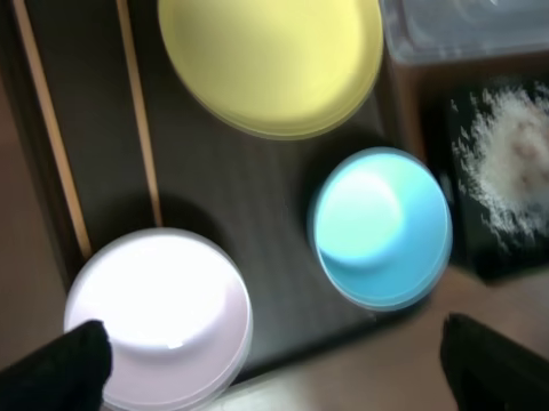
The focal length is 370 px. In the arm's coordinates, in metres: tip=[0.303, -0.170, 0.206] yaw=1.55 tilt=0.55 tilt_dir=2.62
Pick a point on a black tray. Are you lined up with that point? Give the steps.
Black tray: pixel (239, 180)
Going straight down, the gripper lands at: (197, 257)
Offset right in the image ≈ 0.037 m
Offset up in the image ≈ 0.058 m
Image right, in the arm's axes = (cos(yaw), sin(yaw)) = (cos(1.55), sin(1.55)) = (0.021, 1.000)
Image up, in the arm's axes = (-sin(yaw), cos(yaw)) = (-1.000, 0.021)
Move = offset right · image right + offset up · image up = 0.037 · (0.021, 1.000) + 0.058 · (-1.000, 0.021) = (-0.057, 0.038) m
New position = tip + move = (0.303, -0.170) + (-0.057, 0.038) = (0.246, -0.132) m
Distance to move = √((-0.057)² + 0.038²) = 0.069 m
Lined up (within 0.02 m)? 0.069 ≥ 0.02, so no
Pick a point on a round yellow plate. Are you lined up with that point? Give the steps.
Round yellow plate: pixel (275, 58)
Going straight down, the gripper lands at: (197, 257)
Offset right in the image ≈ 0.065 m
Offset up in the image ≈ 0.161 m
Image right, in the arm's axes = (cos(yaw), sin(yaw)) = (cos(1.55), sin(1.55)) = (0.021, 1.000)
Image up, in the arm's axes = (-sin(yaw), cos(yaw)) = (-1.000, 0.021)
Move = offset right · image right + offset up · image up = 0.065 · (0.021, 1.000) + 0.161 · (-1.000, 0.021) = (-0.160, 0.068) m
New position = tip + move = (0.303, -0.170) + (-0.160, 0.068) = (0.143, -0.102) m
Distance to move = √((-0.160)² + 0.068²) = 0.174 m
Lined up (within 0.02 m)? 0.174 ≥ 0.02, so no
